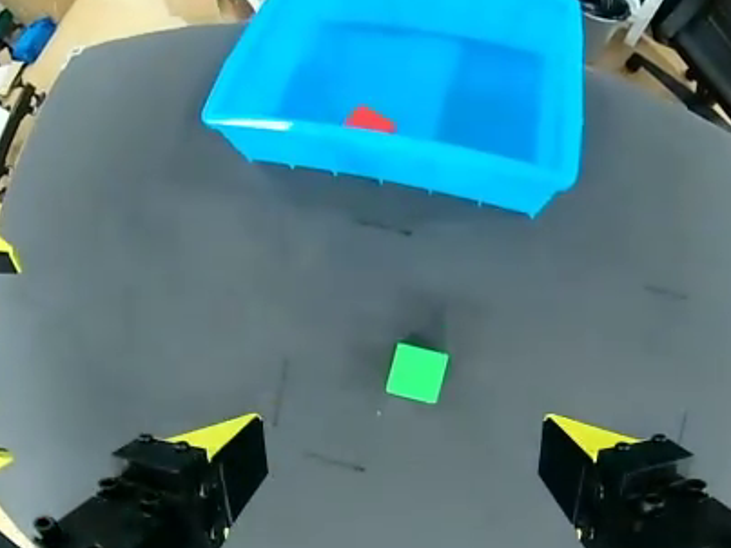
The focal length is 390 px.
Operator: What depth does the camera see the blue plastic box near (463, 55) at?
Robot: 27 cm
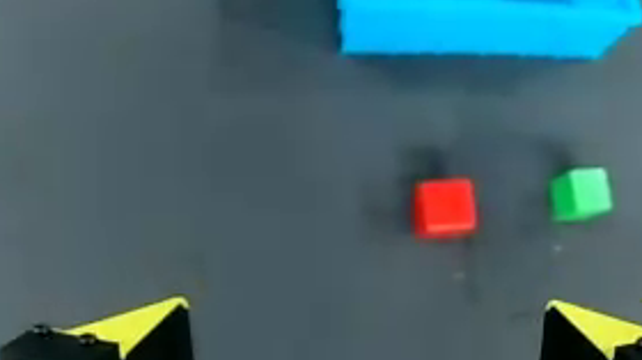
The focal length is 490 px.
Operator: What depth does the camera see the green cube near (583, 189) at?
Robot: 30 cm
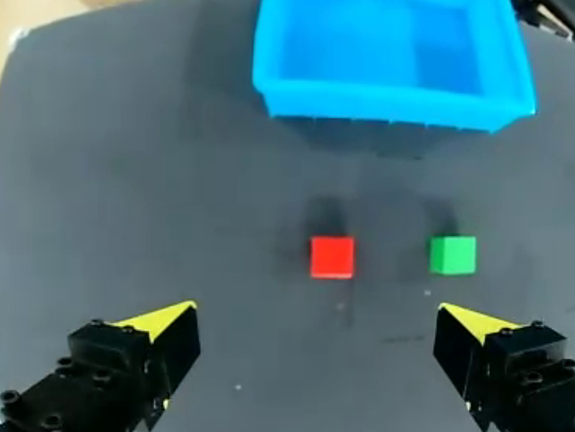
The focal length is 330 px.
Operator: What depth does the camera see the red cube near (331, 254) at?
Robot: 24 cm
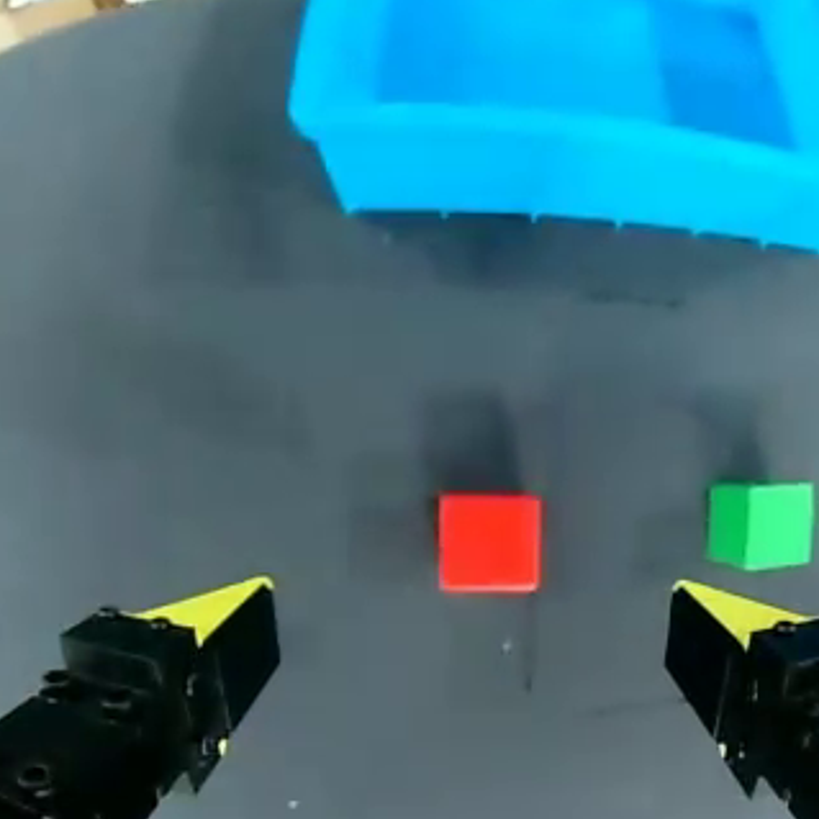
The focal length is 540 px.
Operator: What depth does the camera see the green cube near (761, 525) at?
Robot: 17 cm
